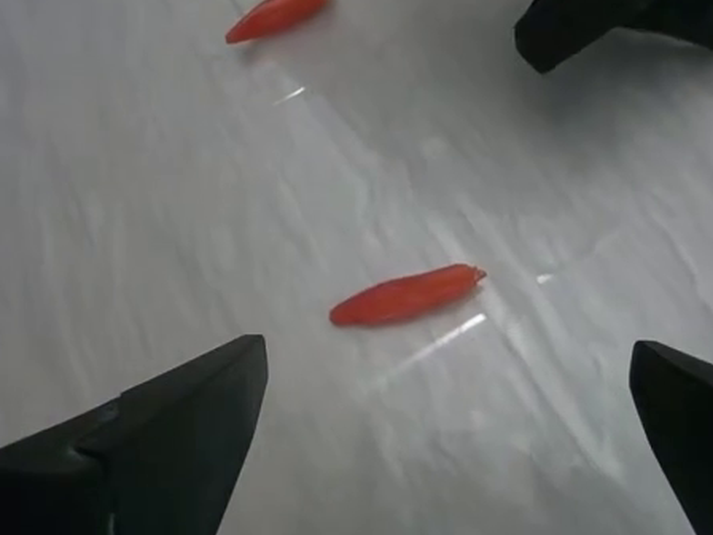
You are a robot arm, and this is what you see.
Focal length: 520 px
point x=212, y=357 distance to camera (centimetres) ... 9.3
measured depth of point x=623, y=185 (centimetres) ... 19.8
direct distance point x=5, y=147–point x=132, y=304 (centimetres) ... 11.2
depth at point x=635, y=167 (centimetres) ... 20.0
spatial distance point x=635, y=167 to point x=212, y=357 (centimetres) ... 18.4
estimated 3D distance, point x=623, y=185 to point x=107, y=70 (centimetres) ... 24.8
